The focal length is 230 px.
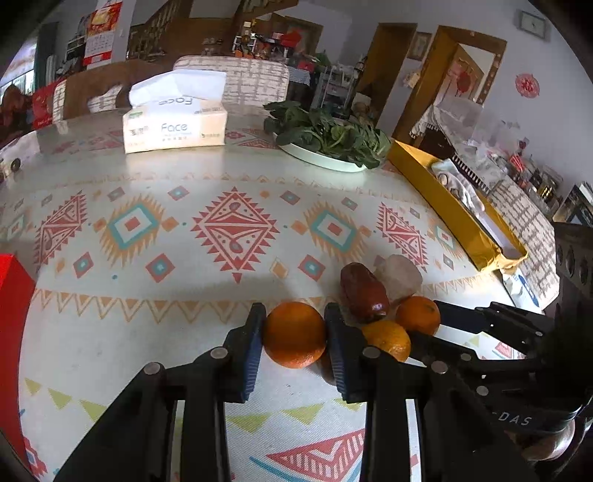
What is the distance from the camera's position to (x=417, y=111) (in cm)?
204.6

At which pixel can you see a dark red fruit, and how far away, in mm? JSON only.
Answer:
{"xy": [365, 292], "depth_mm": 137}

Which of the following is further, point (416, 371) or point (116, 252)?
point (116, 252)

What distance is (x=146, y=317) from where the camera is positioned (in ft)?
0.37

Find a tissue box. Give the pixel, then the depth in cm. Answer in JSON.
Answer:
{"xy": [174, 128], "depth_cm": 22.1}

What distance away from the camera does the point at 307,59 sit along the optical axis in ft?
6.40

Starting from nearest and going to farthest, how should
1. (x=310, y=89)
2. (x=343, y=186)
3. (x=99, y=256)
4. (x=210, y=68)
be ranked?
(x=99, y=256)
(x=343, y=186)
(x=210, y=68)
(x=310, y=89)

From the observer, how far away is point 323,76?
294.3 cm

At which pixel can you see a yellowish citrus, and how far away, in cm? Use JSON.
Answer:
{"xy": [387, 339], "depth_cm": 11.2}

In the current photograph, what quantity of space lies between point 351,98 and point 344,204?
3.88 m

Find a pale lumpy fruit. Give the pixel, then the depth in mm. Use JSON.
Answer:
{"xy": [398, 276], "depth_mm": 151}

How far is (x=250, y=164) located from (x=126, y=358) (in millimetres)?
239

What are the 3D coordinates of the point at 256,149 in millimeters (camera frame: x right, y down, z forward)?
(-54, -139, 291)

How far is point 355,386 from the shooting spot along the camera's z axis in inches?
2.60

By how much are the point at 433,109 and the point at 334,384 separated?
191.3cm

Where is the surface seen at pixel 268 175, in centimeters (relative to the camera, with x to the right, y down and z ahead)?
(-3.0, -8.4, 25.1)

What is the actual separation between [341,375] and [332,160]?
0.26 metres

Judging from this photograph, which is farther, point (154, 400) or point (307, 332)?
point (307, 332)

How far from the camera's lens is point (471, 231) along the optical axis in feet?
0.83

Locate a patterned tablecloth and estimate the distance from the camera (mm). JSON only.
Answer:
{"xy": [237, 230], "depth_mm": 181}

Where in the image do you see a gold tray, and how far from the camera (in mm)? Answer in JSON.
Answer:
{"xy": [456, 207], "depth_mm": 274}

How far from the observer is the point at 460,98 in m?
1.07

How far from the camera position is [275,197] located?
0.22 m
